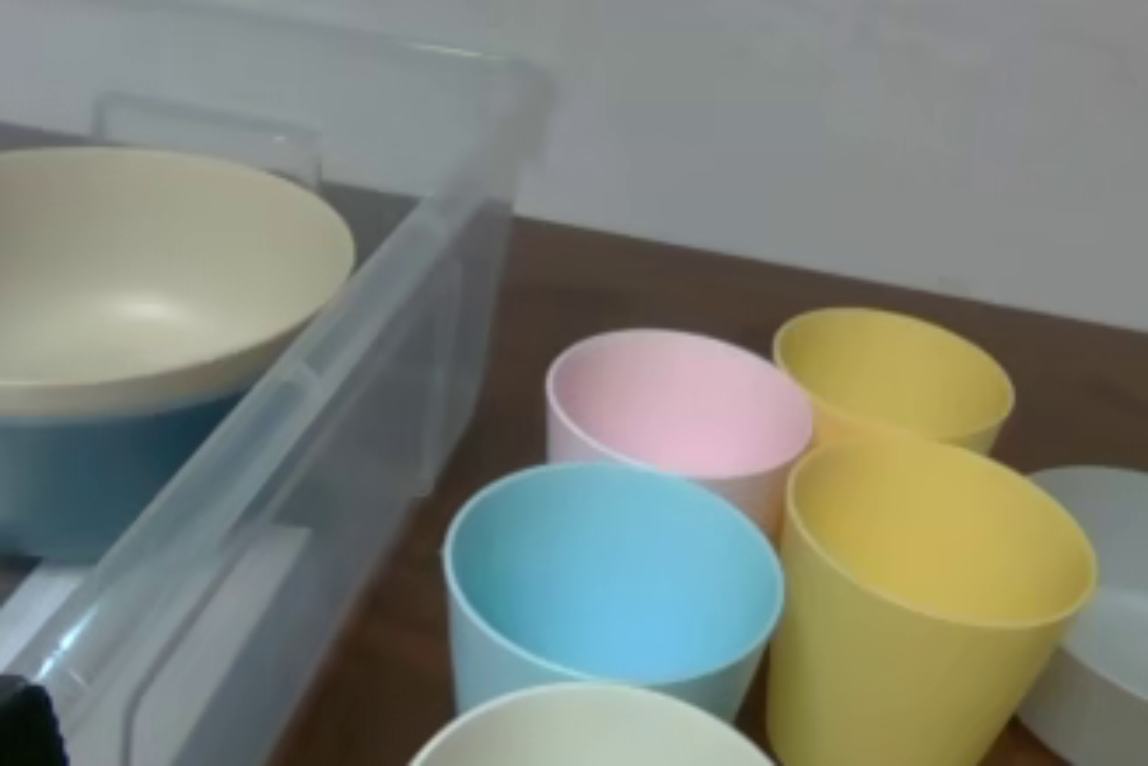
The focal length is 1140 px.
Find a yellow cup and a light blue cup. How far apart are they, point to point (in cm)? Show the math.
Yellow cup: pixel (932, 547), depth ≈ 32.2 cm
Light blue cup: pixel (614, 568), depth ≈ 29.6 cm
Gap in the image plane ≈ 9.1 cm
Depth gap = 32.2 − 29.6 = 2.6 cm
Total distance = √(gap in the image plane² + depth gap²) = √(9.1² + 2.6²) = 9.5 cm
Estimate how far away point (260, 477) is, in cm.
19.3
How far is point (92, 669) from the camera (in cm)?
14.7
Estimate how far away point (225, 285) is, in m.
0.416
